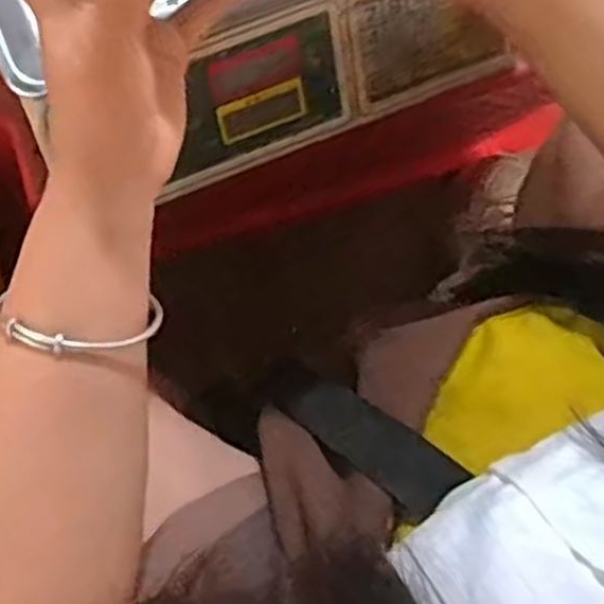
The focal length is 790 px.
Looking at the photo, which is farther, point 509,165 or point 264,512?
point 509,165

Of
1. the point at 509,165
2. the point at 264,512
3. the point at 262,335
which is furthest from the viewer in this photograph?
the point at 262,335

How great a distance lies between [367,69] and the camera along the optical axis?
0.52 meters

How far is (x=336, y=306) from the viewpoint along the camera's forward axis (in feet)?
3.13

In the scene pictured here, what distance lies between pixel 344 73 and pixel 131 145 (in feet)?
0.85

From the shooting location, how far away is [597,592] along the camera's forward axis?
28.7cm

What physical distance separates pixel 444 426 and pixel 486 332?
61 mm

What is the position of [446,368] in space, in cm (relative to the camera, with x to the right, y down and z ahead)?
(7.4, 3.2, 46.3)

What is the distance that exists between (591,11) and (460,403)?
20.5 centimetres

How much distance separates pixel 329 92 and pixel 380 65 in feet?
0.12

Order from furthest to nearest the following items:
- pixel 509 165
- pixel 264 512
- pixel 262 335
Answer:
pixel 262 335, pixel 509 165, pixel 264 512

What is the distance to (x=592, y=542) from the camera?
302 mm

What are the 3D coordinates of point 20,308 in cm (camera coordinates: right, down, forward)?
(-11.1, 0.3, 30.2)

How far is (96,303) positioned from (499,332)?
0.823ft

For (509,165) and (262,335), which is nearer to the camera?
(509,165)

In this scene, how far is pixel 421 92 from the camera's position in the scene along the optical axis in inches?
21.50

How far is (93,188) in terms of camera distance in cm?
28.7

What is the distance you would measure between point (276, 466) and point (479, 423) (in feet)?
0.36

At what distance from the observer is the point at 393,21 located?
501 mm

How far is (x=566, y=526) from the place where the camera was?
1.019 ft

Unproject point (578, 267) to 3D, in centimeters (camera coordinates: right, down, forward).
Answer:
(16.5, -2.6, 53.1)

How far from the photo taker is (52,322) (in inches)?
11.79
